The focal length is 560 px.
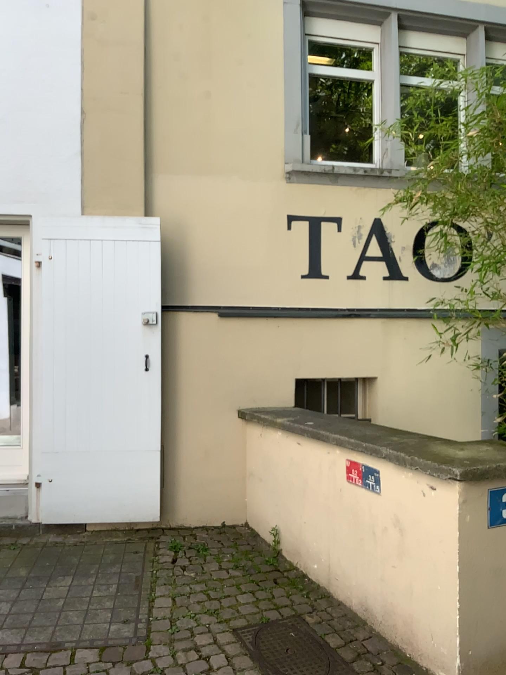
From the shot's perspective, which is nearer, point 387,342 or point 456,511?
point 456,511

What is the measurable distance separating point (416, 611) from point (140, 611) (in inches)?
53.9

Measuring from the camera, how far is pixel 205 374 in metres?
4.05

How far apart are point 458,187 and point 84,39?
2743 mm

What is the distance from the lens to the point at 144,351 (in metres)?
3.80

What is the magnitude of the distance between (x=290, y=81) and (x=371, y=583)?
3.60m

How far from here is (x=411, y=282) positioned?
4.49m

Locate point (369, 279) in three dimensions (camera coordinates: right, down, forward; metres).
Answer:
(0.91, -0.44, 4.45)

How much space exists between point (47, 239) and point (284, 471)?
2.20 m

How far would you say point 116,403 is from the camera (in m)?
3.79

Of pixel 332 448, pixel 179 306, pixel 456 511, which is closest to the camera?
pixel 456 511

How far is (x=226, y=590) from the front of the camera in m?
3.08

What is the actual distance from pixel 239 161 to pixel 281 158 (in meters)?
0.33

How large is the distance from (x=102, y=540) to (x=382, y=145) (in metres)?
3.66

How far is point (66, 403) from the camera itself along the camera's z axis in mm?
3762

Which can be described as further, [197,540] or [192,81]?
[192,81]

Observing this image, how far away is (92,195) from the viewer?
387 cm

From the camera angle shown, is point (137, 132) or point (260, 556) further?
point (137, 132)

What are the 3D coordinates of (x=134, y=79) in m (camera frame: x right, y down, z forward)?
(-0.85, -1.82, 3.99)

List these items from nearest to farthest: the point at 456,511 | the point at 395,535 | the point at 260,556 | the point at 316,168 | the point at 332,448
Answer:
the point at 456,511 < the point at 395,535 < the point at 332,448 < the point at 260,556 < the point at 316,168

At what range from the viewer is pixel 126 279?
381 cm

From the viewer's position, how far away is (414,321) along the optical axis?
4441 mm

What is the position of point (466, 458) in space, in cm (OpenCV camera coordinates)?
(88, 51, 232)
